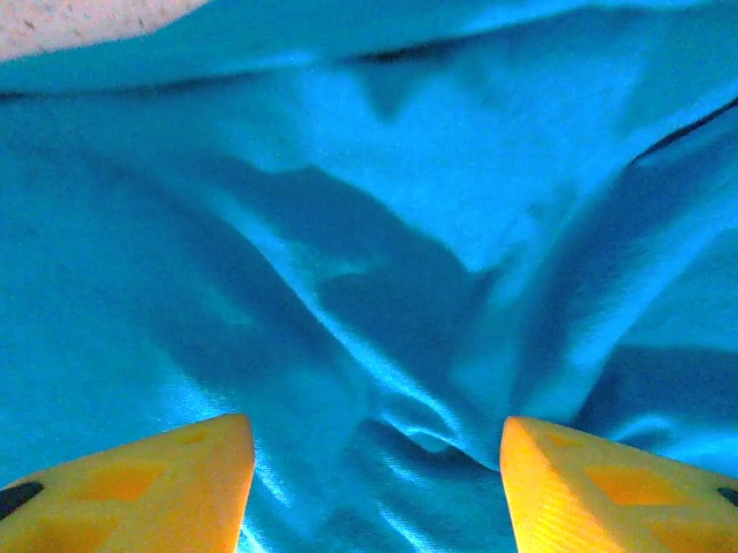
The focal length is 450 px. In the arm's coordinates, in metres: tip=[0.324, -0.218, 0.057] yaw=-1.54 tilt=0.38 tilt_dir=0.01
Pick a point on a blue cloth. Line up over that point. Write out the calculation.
Blue cloth: at (381, 229)
Spot straight below the gripper: (374, 383)
Error right in the picture ~ 0.002 m
Error up in the picture ~ 0.044 m
Picture right, in the arm's axes = (cos(yaw), sin(yaw)) = (cos(-1.54), sin(-1.54)) = (0.031, -1.000)
Picture up, in the arm's axes = (-sin(yaw), cos(yaw)) = (1.000, 0.031)
Move = error right * picture right + error up * picture up = 0.002 * (0.031, -1.000) + 0.044 * (1.000, 0.031) = (0.044, -0.001) m
New position = tip + move = (0.324, -0.218) + (0.044, -0.001) = (0.368, -0.219) m
Length of the move = sqrt(0.044**2 + (-0.001)**2) = 0.044 m
Already lined up (within 0.02 m)? 0.044 >= 0.02, so no
